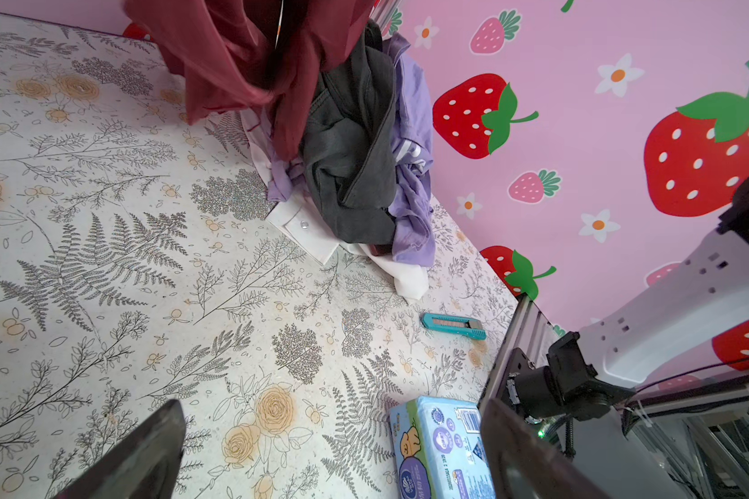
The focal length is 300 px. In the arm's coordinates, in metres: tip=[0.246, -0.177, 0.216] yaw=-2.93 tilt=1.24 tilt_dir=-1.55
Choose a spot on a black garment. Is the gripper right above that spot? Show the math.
Black garment: pixel (349, 160)
Going straight down, the gripper lands at: (199, 483)
Error right in the image: about 0.074 m
Error up in the image: about 0.300 m
Image right, in the arm's axes = (cos(yaw), sin(yaw)) = (cos(-2.93), sin(-2.93)) = (-0.978, -0.210)
Image up, in the arm's axes = (-sin(yaw), cos(yaw)) = (0.210, -0.978)
Move = error right * image right + error up * image up = 0.074 * (-0.978, -0.210) + 0.300 * (0.210, -0.978) = (-0.009, -0.309) m
New position = tip + move = (0.246, -0.177) + (-0.009, -0.309) = (0.237, -0.486) m
Distance to move = sqrt((-0.009)^2 + (-0.309)^2) = 0.309 m
Lined up (within 0.02 m)? 0.309 >= 0.02, so no
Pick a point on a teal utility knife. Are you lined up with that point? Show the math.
Teal utility knife: pixel (448, 323)
Going straight down, the gripper lands at: (199, 483)
Error right in the image: about 0.321 m
Error up in the image: about 0.200 m
Image right, in the arm's axes = (cos(yaw), sin(yaw)) = (cos(-2.93), sin(-2.93)) = (-0.978, -0.210)
Image up, in the arm's axes = (-sin(yaw), cos(yaw)) = (0.210, -0.978)
Move = error right * image right + error up * image up = 0.321 * (-0.978, -0.210) + 0.200 * (0.210, -0.978) = (-0.272, -0.263) m
New position = tip + move = (0.246, -0.177) + (-0.272, -0.263) = (-0.026, -0.440) m
Distance to move = sqrt((-0.272)^2 + (-0.263)^2) = 0.378 m
Lined up (within 0.02 m)? 0.378 >= 0.02, so no
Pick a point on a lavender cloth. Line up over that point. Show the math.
Lavender cloth: pixel (412, 126)
Going straight down, the gripper lands at: (199, 483)
Error right in the image: about 0.136 m
Error up in the image: about 0.339 m
Image right, in the arm's axes = (cos(yaw), sin(yaw)) = (cos(-2.93), sin(-2.93)) = (-0.978, -0.210)
Image up, in the arm's axes = (-sin(yaw), cos(yaw)) = (0.210, -0.978)
Move = error right * image right + error up * image up = 0.136 * (-0.978, -0.210) + 0.339 * (0.210, -0.978) = (-0.062, -0.360) m
New position = tip + move = (0.246, -0.177) + (-0.062, -0.360) = (0.184, -0.537) m
Distance to move = sqrt((-0.062)^2 + (-0.360)^2) = 0.365 m
Lined up to begin with (within 0.02 m)? 0.365 >= 0.02, so no
